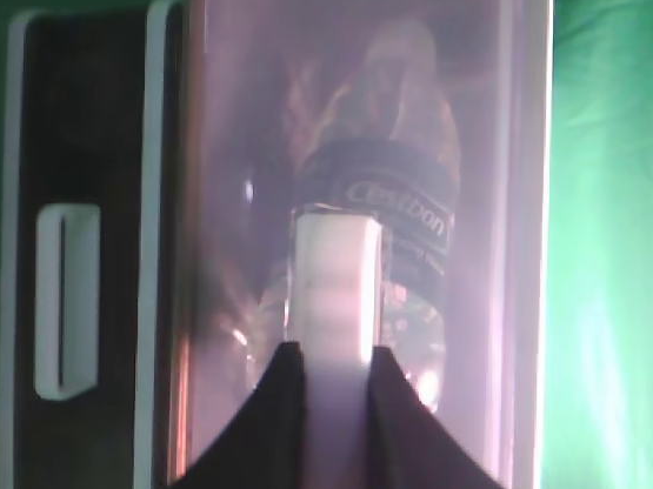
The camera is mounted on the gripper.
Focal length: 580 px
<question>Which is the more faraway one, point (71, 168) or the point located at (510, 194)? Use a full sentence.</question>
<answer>Of point (71, 168) and the point located at (510, 194), the camera is farther from point (71, 168).</answer>
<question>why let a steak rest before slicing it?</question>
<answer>Resting helps the meat hold on to more of its juices when you cut it.</answer>
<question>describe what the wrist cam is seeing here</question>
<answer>A clear plastic bottle with a dark label lies in a pale, hazy bin-like area, with a gripper reaching in from the bottom of the frame. To the left is a dark panel with light trim and a pale handle-like piece, and a bright green surface runs down the right side. The image is soft and a bit washed out.</answer>
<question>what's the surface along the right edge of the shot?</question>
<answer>It's a bright green surface with a slight sheen.</answer>
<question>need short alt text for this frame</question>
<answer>Gripper over a labeled plastic bottle</answer>
